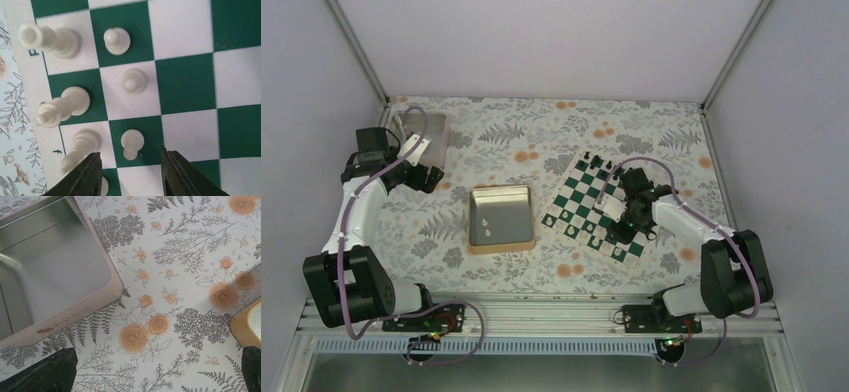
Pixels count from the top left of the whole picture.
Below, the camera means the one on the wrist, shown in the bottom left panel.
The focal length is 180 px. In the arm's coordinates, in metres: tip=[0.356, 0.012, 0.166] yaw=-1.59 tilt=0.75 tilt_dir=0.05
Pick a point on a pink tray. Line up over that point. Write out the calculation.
Pink tray: pixel (103, 294)
Spot straight below the gripper: (166, 352)
Error right in the picture: about -0.079 m
Error up in the picture: about 0.075 m
Picture right, in the arm's axes = (cos(yaw), sin(yaw)) = (cos(-1.59), sin(-1.59)) = (-0.019, -1.000)
Picture up, in the arm's axes = (-sin(yaw), cos(yaw)) = (1.000, -0.019)
Move = error right * picture right + error up * picture up = -0.079 * (-0.019, -1.000) + 0.075 * (1.000, -0.019) = (0.077, 0.078) m
New position = tip + move = (0.356, 0.012) + (0.077, 0.078) = (0.433, 0.090) m
Distance to move = sqrt(0.077^2 + 0.078^2) = 0.110 m
Lined up to begin with (within 0.02 m)? 0.110 >= 0.02, so no
